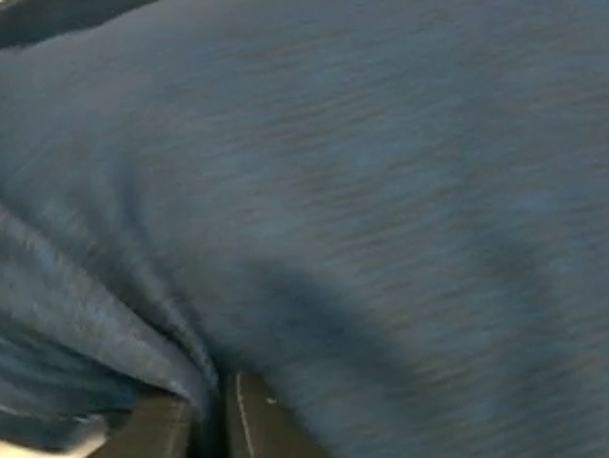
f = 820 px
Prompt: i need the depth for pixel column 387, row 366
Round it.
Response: 16cm

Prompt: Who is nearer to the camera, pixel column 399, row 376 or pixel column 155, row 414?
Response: pixel column 155, row 414

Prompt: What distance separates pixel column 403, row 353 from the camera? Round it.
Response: 16cm

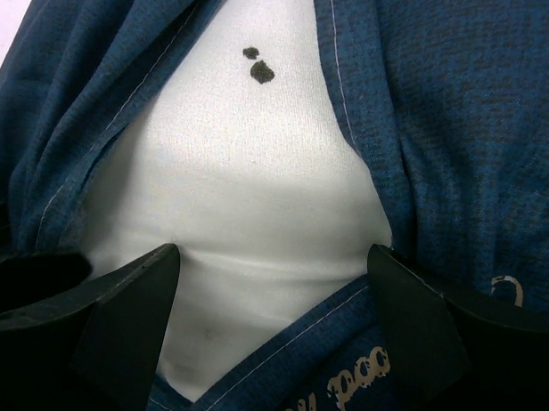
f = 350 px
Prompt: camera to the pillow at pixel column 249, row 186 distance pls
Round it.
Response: 14cm

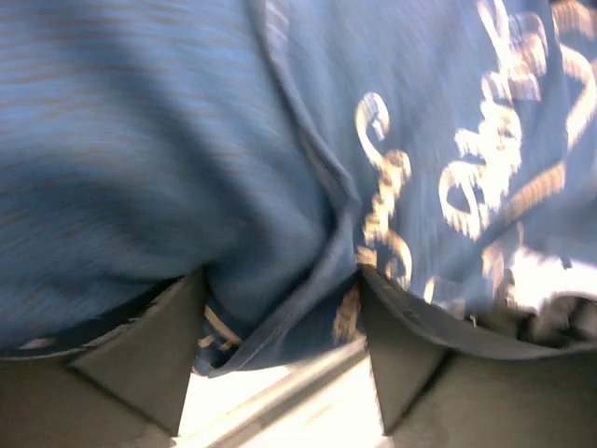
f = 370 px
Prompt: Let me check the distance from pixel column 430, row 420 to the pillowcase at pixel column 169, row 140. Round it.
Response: 8cm

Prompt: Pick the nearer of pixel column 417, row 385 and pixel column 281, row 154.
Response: pixel column 417, row 385

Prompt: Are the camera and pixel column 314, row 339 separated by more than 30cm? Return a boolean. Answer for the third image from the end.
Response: false

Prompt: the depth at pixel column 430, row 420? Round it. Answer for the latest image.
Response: 7cm

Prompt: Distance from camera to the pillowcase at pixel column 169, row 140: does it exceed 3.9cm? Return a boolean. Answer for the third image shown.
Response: true

